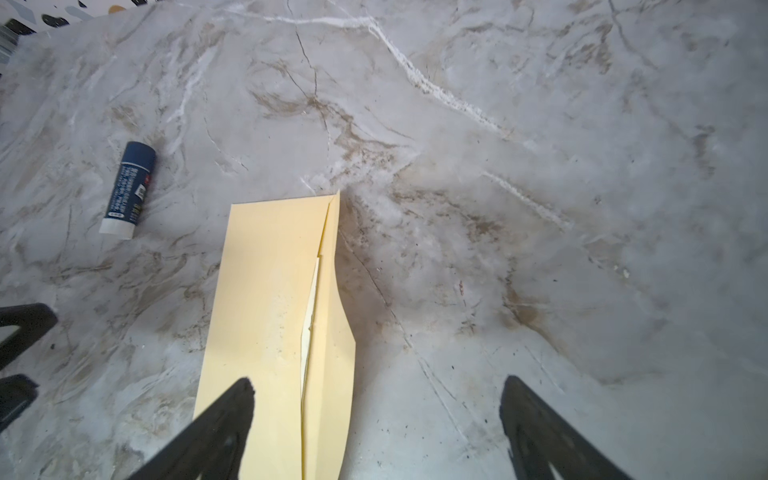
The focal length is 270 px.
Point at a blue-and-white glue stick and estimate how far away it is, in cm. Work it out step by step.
Location: (137, 164)
Edges: (115, 235), (144, 144)
Size in pixels = sqrt((144 - 115)**2 + (235 - 144)**2) = 96 px
Physical size ~ 9.7 cm
Depth = focal length * physical size / size in pixels = 270 * 9.7 / 96 = 27.3 cm
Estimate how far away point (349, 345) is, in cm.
19.9
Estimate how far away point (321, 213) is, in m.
0.23
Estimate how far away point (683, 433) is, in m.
0.14
